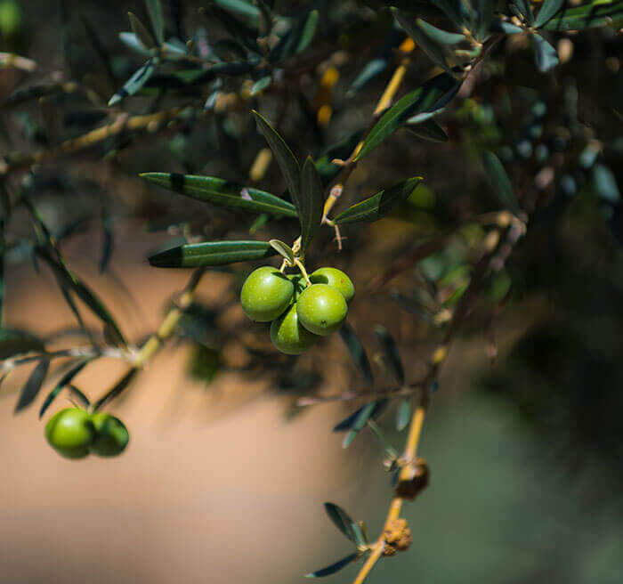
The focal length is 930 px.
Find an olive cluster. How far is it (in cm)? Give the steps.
Position in the image: (297, 304)
Opposite edges: (240, 303), (347, 305)
Size in pixels = sqrt((347 - 240)**2 + (305 - 303)**2) = 107 px
Real size ~ 3.6 cm
Distance from the camera = focal length * real size / size in pixels = 930 * 3.6 / 107 = 31.3 cm
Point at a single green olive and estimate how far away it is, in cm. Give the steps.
Position in the image: (266, 294)
Opposite edges: (251, 319), (279, 271)
Size in pixels = sqrt((279 - 251)**2 + (319 - 271)**2) = 56 px
Real size ~ 1.8 cm
Distance from the camera = focal length * real size / size in pixels = 930 * 1.8 / 56 = 29.9 cm
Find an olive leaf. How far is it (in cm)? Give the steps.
Position in the image: (221, 192)
Opposite edges: (139, 174), (295, 210)
Size in pixels = sqrt((295 - 139)**2 + (210 - 174)**2) = 160 px
Real size ~ 5.8 cm
Distance from the camera = focal length * real size / size in pixels = 930 * 5.8 / 160 = 33.7 cm
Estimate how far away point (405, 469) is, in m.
0.387
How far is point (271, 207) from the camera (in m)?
0.342
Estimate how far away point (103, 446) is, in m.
0.391
